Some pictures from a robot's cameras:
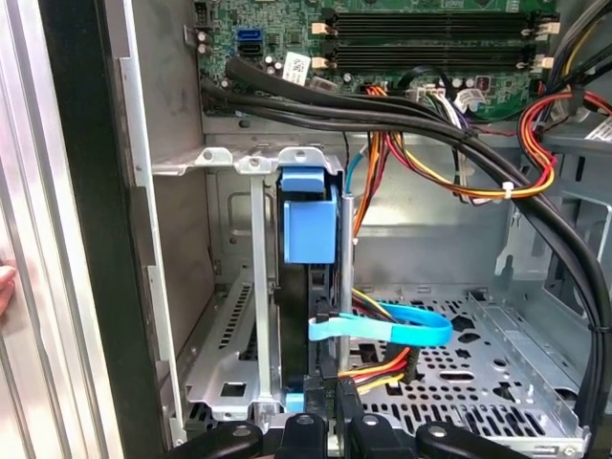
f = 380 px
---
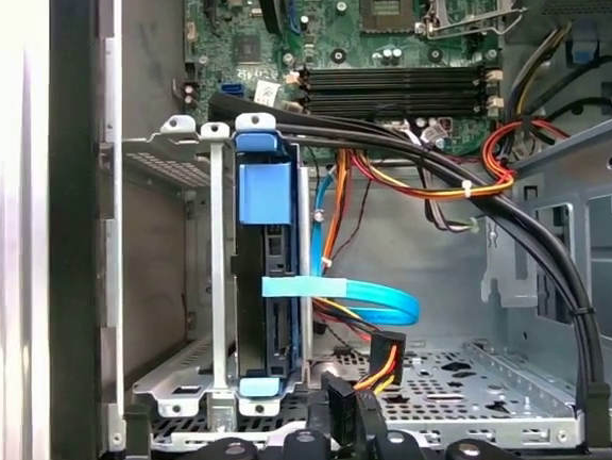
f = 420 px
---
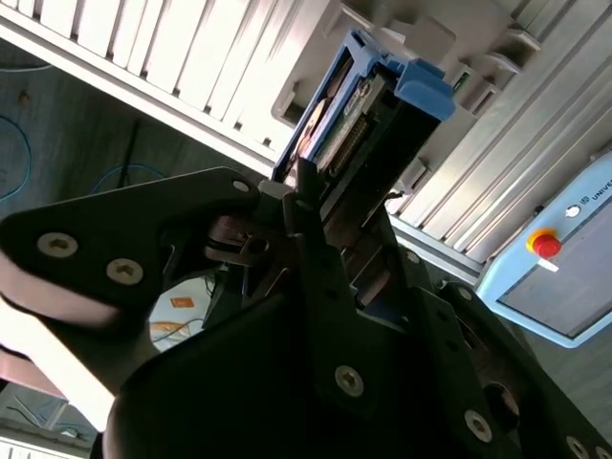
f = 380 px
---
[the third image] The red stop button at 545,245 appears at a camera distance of 461 millimeters.
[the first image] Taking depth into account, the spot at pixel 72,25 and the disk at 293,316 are 135 millimeters apart.
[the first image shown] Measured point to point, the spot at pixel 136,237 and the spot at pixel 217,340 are 112 millimeters apart.
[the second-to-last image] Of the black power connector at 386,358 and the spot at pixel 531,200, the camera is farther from the spot at pixel 531,200.
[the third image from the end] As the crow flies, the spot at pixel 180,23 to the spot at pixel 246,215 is 144 millimeters.
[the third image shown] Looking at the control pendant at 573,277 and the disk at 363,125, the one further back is the control pendant.
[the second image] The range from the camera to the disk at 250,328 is 185 millimeters.
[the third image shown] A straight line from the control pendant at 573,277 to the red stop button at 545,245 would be 107 millimeters long.
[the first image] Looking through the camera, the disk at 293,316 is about 172 millimeters away.
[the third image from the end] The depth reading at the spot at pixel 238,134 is 288 millimeters.
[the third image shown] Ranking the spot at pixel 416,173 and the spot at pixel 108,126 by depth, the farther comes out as the spot at pixel 108,126.
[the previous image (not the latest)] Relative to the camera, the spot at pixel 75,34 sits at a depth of 173 millimeters.
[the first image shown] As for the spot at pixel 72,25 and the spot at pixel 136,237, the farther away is the spot at pixel 136,237.
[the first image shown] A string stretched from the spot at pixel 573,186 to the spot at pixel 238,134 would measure 232 millimeters.
